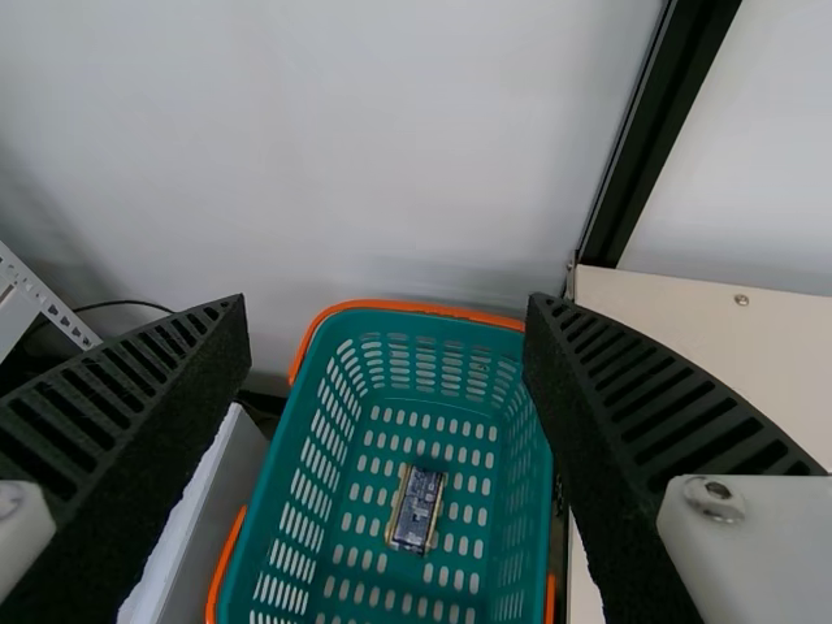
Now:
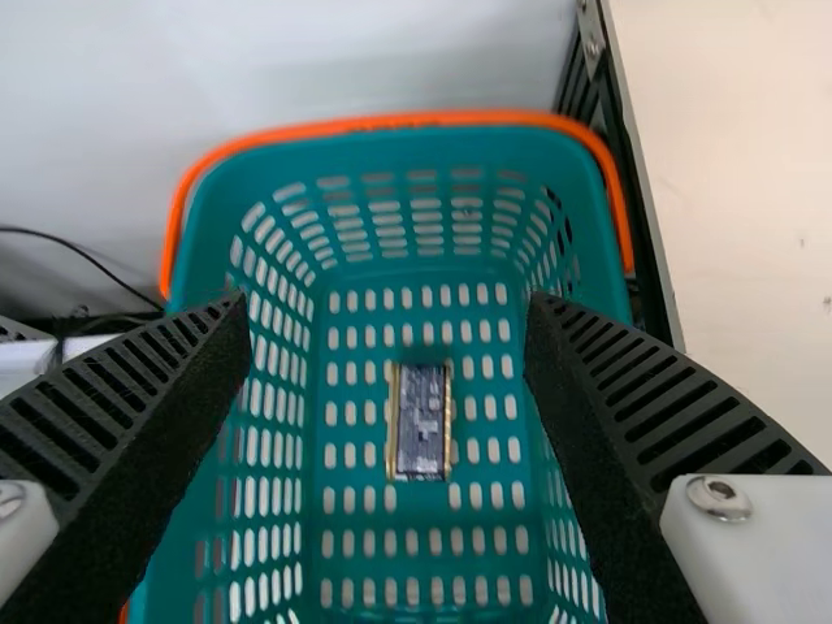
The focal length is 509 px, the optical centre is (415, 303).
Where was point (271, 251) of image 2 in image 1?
[347, 369]
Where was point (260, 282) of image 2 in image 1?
[336, 387]
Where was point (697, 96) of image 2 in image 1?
hidden
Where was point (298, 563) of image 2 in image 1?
[307, 592]
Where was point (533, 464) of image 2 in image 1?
[489, 562]
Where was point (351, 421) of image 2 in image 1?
[367, 500]
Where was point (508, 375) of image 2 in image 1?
[486, 493]
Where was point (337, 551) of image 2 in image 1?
[334, 593]
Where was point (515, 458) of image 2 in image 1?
[477, 555]
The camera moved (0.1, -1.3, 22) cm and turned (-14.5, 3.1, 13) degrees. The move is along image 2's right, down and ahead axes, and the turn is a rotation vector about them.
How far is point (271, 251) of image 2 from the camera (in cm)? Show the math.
Match in image 1: (347, 369)
Lens distortion: small
With the camera's turn undone = (347, 369) rotated by (14.5, -3.1, -13) degrees = (321, 257)
Disparity in x = 321 - 271 = 50 px
Pixels from centre = 321 - 415 = -94 px
Depth = (focal length * move right - pixels from centre * move ahead) / disparity = (509 * 0.1 - (-94) * 22) / 50 = (50.9 - (-2068)) / 50 = 2118.9 / 50 = 42.4 cm
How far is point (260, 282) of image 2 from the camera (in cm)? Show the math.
Match in image 1: (336, 387)
Lens distortion: small
With the camera's turn undone = (336, 387) rotated by (14.5, -3.1, -13) degrees = (315, 277)
Disparity in x = 315 - 260 = 55 px
Pixels from centre = 315 - 415 = -100 px
Depth = (focal length * move right - pixels from centre * move ahead) / disparity = (509 * 0.1 - (-100) * 22) / 55 = (50.9 - (-2200)) / 55 = 2250.9 / 55 = 40.9 cm
